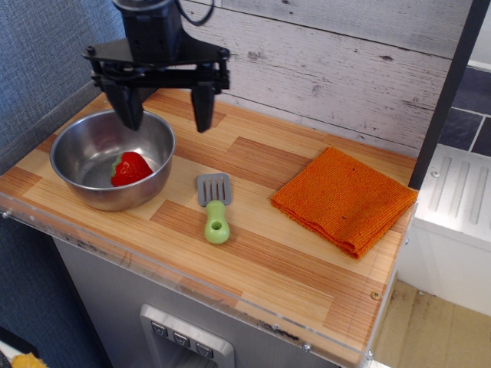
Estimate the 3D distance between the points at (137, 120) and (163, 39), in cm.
8.9
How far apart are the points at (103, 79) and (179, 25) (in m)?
0.07
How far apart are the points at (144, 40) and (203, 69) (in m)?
0.05
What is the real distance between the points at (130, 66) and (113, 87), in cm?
2.7
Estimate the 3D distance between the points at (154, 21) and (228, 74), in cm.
6.6
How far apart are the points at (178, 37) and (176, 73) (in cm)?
2.5
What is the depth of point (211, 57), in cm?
31.8
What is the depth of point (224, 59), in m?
0.32
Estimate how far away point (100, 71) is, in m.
0.34
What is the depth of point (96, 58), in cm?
32.3
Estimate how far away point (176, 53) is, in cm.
32.3
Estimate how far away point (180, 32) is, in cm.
33.7
